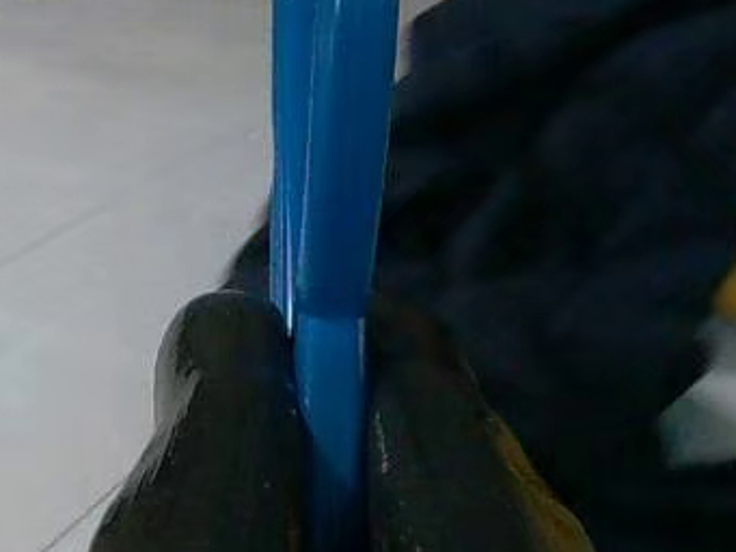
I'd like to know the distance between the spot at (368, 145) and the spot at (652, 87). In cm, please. roughly 21.1 cm
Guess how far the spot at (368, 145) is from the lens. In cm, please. It's 7.3 cm away.
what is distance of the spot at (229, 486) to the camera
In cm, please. It's about 6.3 cm away.
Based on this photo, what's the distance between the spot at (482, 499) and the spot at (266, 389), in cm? About 2.0 cm, straight-line.
